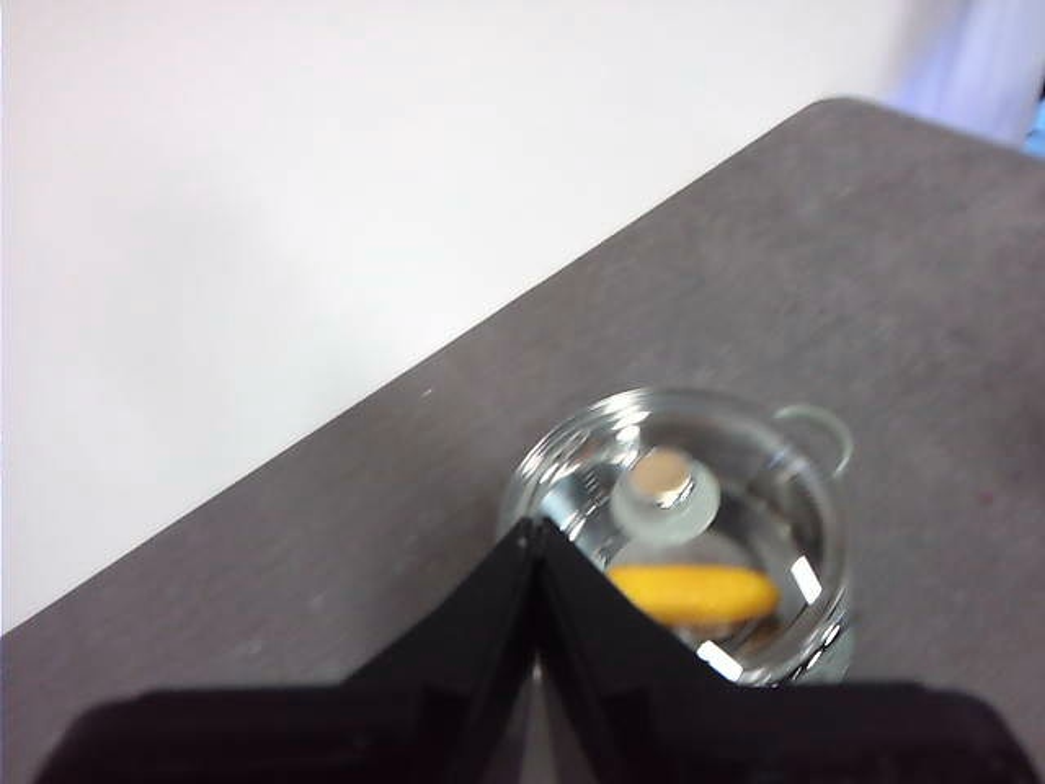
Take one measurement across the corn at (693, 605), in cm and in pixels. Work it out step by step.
Physical size ≈ 4.6 cm
Edge pixels: (693, 564), (693, 628)
Size in the image = 628 − 564 = 64 px
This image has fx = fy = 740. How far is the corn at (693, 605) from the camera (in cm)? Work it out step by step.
Distance = focal length × physical size / size in the image = 740 × 4.6 / 64 = 53.2 cm
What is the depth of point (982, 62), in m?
1.191
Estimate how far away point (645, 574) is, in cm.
55.5
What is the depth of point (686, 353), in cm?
81.3
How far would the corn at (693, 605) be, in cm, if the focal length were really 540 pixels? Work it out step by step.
Distance = focal length × physical size / size in the image = 540 × 4.6 / 64 = 38.8 cm
